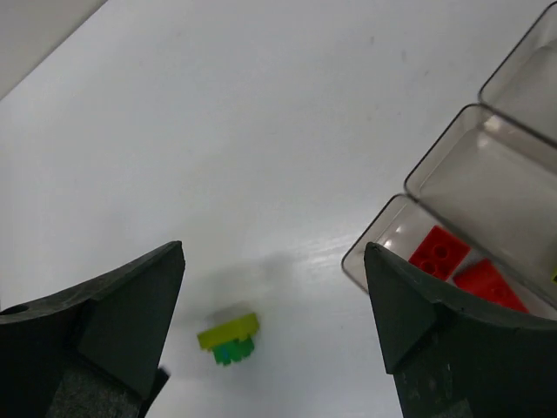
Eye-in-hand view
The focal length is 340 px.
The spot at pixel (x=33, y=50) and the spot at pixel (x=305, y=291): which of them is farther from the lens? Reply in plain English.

Of the spot at pixel (x=33, y=50) and the spot at pixel (x=305, y=291), the one farther from the camera is the spot at pixel (x=33, y=50).

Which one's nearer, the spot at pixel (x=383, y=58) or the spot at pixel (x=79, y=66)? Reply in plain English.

Comparing the spot at pixel (x=383, y=58) and the spot at pixel (x=79, y=66), the smaller distance from the camera belongs to the spot at pixel (x=383, y=58).

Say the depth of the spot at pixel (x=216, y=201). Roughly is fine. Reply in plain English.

Looking through the camera, the spot at pixel (x=216, y=201) is about 42 centimetres away.

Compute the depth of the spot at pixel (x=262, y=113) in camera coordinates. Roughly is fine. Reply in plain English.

From where the picture was taken, the spot at pixel (x=262, y=113) is about 40 centimetres away.

